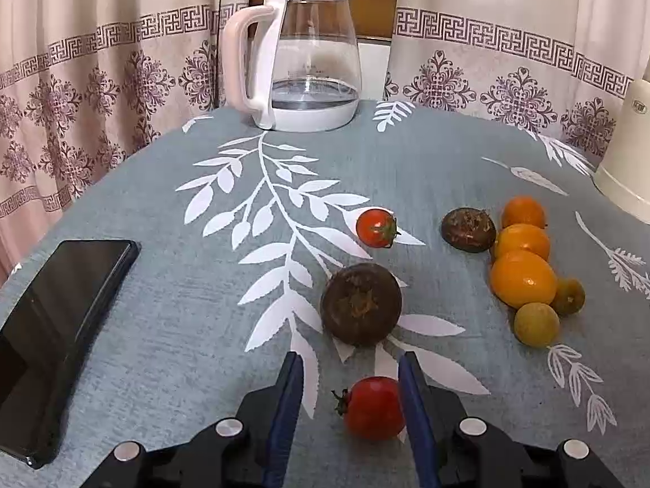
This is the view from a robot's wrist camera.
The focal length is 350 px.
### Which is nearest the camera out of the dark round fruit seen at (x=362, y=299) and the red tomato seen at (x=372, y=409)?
red tomato

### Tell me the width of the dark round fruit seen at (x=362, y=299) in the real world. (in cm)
4.1

